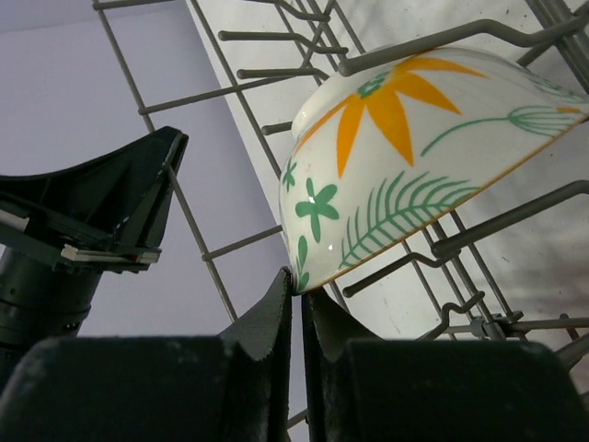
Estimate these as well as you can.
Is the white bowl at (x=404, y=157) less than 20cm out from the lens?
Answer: yes
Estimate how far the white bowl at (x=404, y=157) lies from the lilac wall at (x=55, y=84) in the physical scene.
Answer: roughly 65.4cm
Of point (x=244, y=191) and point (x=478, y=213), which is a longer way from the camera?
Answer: point (x=244, y=191)
